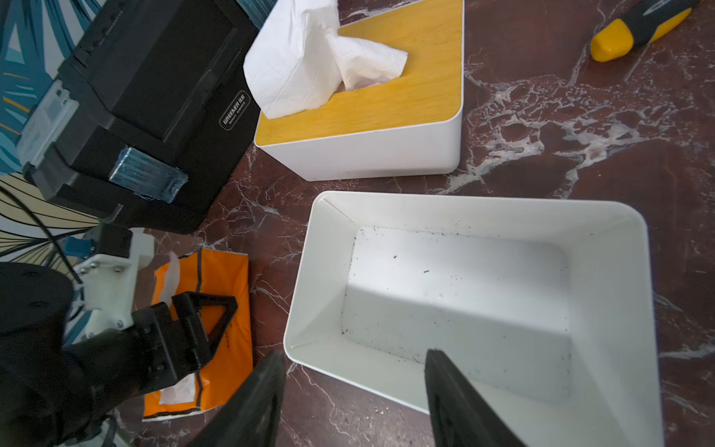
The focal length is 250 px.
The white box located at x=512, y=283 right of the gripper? Yep.
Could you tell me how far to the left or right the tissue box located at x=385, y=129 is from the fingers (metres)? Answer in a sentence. To be in line with the tissue box located at x=385, y=129, the fingertips should slide 0.03 m to the right.
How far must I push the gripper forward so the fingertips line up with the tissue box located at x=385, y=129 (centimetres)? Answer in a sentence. Looking down the gripper's axis, the fingertips are behind the tissue box located at x=385, y=129 by 16 cm.
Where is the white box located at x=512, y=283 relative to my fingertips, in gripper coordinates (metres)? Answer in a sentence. The gripper should go 0.15 m to the right, 0.06 m down and 0.12 m forward.
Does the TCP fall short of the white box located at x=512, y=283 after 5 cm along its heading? Yep.
